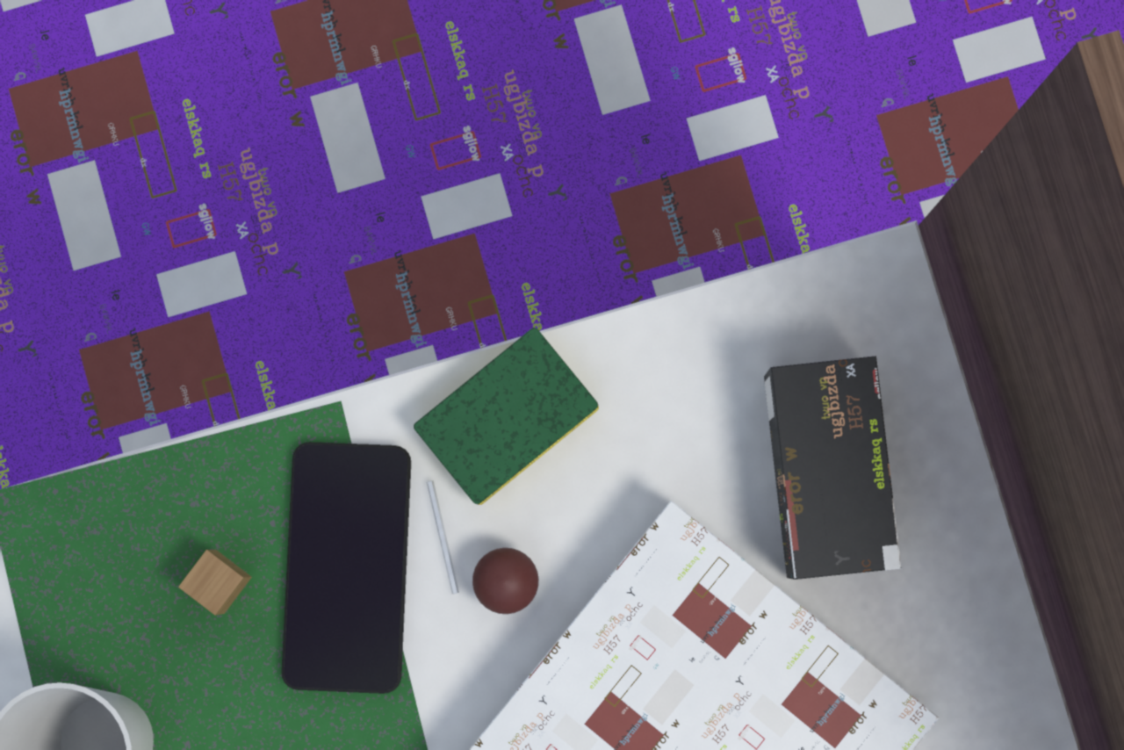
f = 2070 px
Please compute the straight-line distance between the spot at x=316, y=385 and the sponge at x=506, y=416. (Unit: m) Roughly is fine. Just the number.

0.8

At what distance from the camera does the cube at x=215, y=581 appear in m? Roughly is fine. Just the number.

1.3

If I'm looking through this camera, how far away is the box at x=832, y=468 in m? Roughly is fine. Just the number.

1.3

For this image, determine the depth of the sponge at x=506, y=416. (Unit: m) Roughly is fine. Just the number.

1.3

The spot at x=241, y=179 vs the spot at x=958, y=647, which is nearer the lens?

spot at x=958, y=647

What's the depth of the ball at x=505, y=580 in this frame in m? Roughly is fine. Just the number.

1.3

